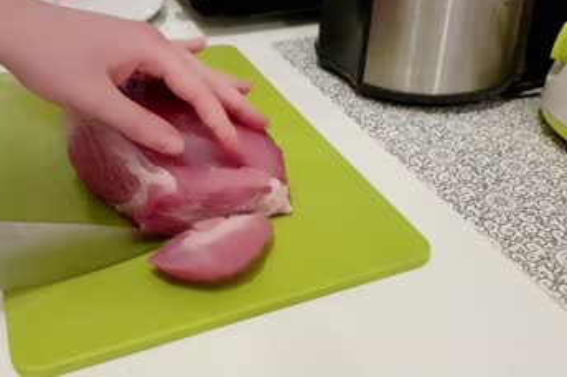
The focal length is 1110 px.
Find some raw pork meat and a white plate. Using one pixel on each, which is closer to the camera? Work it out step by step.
Raw pork meat: pixel (187, 186), depth: about 73.9 cm
White plate: pixel (106, 2), depth: about 105.1 cm
Depths: 73.9 < 105.1
Closer to the camera: raw pork meat
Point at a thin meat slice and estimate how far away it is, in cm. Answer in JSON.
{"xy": [215, 249], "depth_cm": 70.9}
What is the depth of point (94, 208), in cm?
78.5
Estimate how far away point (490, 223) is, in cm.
78.2
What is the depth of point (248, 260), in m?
0.712
